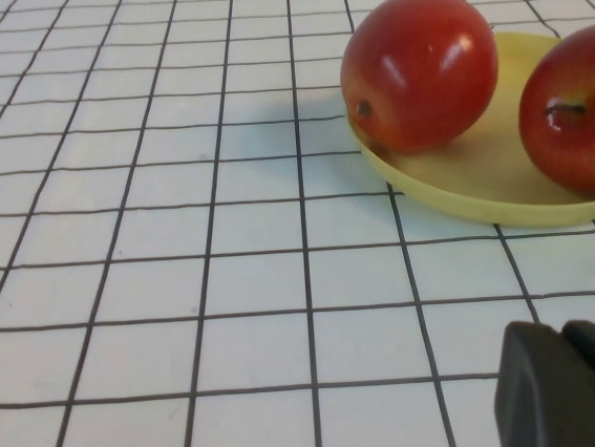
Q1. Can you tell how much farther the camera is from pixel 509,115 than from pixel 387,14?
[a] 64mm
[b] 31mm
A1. [a] 64mm

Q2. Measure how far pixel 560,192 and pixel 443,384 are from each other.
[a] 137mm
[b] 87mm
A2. [a] 137mm

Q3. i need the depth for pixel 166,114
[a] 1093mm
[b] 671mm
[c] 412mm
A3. [c] 412mm

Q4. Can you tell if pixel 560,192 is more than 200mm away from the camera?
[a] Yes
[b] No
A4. [a] Yes

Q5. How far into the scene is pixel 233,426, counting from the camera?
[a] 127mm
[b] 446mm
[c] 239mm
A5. [c] 239mm

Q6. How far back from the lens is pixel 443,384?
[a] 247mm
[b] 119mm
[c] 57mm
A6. [a] 247mm

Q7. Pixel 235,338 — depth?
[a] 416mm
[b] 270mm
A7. [b] 270mm

